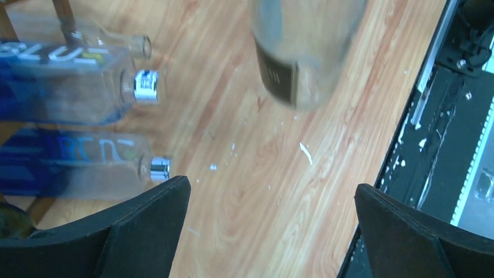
Should the gripper translate right or left in the image frame to decrease separation from the wine bottle @ (9, 224)? Answer: Left
Relative to the blue-tinted bottle @ (81, 165), how far left/right, up/down and forward/back is the wine bottle @ (9, 224), using the camera's directions? Measure in millimetres. Roughly is fine. Answer: 9 millimetres to the left / 45 millimetres down / 79 millimetres back
